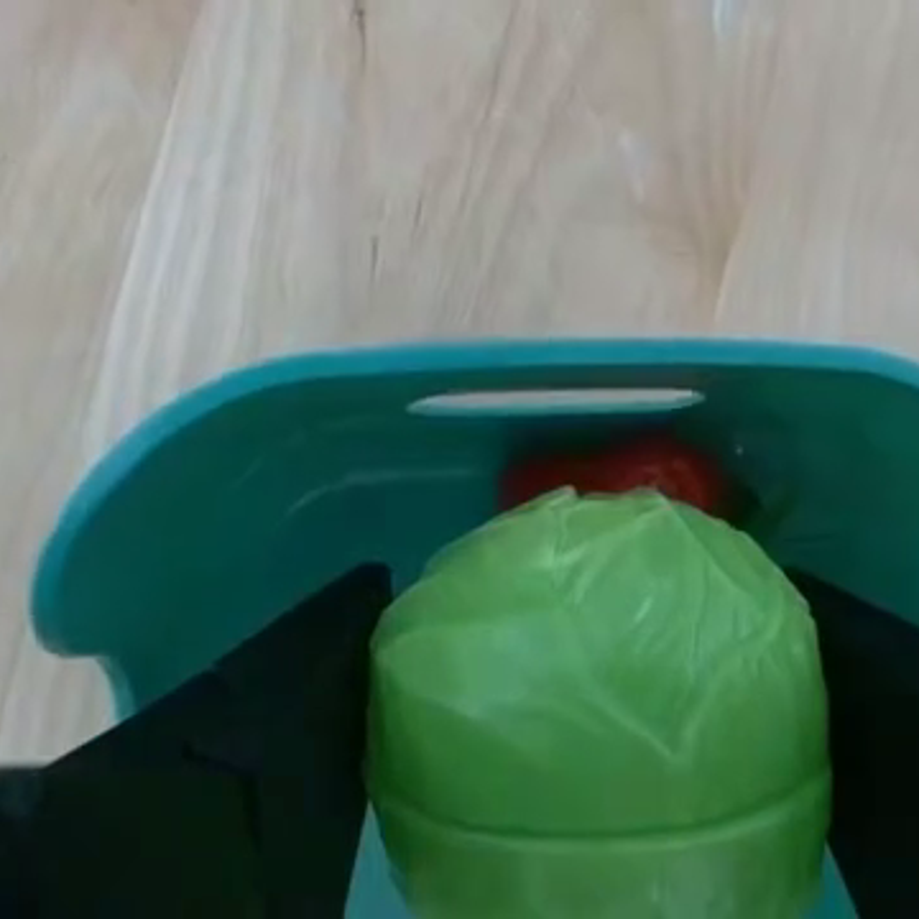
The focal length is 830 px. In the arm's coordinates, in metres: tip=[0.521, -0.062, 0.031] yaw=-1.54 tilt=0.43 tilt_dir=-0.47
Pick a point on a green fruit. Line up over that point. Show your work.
Green fruit: at (596, 695)
Spot straight below the gripper: (591, 611)
Error right in the image ≈ -0.011 m
Error up in the image ≈ -0.001 m
Image right, in the arm's axes = (cos(yaw), sin(yaw)) = (cos(-1.54), sin(-1.54)) = (0.031, -1.000)
Image up, in the arm's axes = (-sin(yaw), cos(yaw)) = (1.000, 0.031)
Move = error right * image right + error up * image up = -0.011 * (0.031, -1.000) + (-0.001) * (1.000, 0.031) = (-0.001, 0.011) m
Target = tip + move = (0.521, -0.062) + (-0.001, 0.011) = (0.520, -0.051) m
Distance to move = sqrt((-0.001)^2 + 0.011^2) = 0.011 m
Lined up before moving (within 0.02 m)? 0.011 < 0.02, so yes
